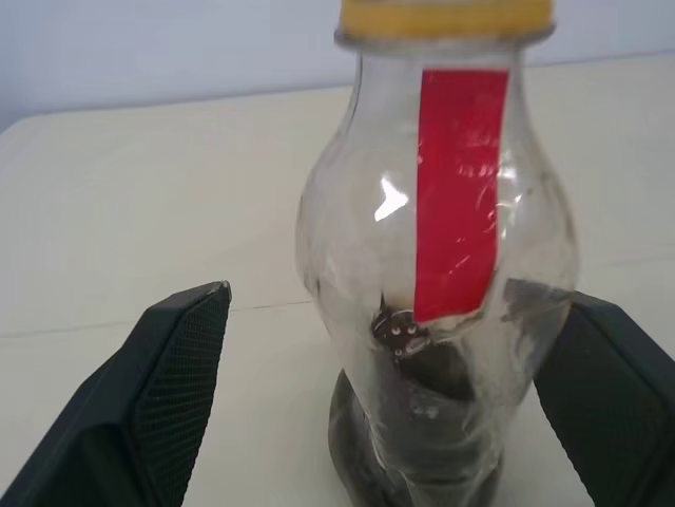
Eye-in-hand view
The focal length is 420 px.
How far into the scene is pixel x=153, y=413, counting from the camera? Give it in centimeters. It's about 6.2 centimeters away.
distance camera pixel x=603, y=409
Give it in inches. Roughly 2.7 inches from the viewpoint.
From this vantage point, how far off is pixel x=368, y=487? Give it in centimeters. That's 12.1 centimeters.
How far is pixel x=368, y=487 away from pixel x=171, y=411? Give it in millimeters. Just about 78 millimeters.
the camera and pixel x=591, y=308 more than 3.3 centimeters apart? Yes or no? yes
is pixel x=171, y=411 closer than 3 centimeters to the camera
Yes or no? no
